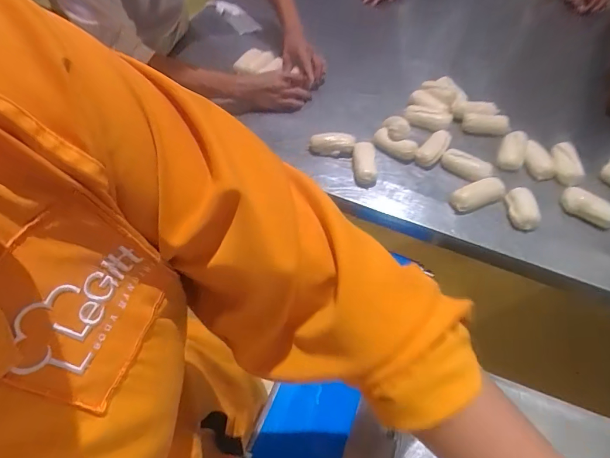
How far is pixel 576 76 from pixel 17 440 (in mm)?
1212

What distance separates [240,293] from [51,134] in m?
0.135

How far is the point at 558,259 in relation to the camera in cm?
60.0

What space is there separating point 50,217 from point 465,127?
0.771 meters

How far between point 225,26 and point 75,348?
1139mm

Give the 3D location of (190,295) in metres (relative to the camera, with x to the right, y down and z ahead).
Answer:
(-0.086, 0.050, 0.276)

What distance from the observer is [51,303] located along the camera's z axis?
17.7 centimetres

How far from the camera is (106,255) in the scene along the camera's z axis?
0.646 ft

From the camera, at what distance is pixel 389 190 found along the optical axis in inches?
27.15

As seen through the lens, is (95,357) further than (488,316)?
No

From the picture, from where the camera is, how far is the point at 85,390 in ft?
0.615

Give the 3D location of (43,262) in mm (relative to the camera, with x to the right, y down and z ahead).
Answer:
(-123, 16, 174)

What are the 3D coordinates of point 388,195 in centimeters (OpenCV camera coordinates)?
(15.8, -6.3, 69.5)

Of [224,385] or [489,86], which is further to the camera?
[489,86]

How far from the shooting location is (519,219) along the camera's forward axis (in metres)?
0.609

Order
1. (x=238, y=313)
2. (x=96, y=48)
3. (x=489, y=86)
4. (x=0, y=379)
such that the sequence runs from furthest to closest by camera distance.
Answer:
(x=489, y=86) → (x=238, y=313) → (x=96, y=48) → (x=0, y=379)

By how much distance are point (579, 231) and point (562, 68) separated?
0.572 m

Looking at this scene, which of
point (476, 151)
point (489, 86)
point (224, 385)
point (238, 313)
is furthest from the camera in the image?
point (489, 86)

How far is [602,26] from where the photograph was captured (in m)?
0.881

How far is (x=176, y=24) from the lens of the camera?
92.0 cm

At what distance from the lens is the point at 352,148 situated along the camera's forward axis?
28.42 inches

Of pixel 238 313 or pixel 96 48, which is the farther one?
pixel 238 313

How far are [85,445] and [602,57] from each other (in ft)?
3.868
